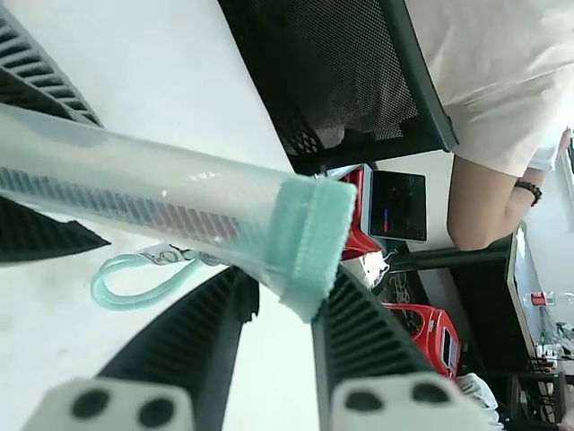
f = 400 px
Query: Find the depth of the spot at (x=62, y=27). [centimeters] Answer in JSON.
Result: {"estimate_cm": 32.8}
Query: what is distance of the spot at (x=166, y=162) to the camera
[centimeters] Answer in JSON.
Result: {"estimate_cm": 12.6}
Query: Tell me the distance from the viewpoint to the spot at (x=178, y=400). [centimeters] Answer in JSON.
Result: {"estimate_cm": 7.6}
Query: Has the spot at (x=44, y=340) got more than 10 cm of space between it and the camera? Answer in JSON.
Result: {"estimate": true}
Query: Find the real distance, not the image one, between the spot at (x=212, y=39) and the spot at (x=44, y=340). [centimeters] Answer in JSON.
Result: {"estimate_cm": 36.2}
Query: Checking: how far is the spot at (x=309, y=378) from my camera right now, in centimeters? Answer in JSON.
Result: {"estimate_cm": 52.4}
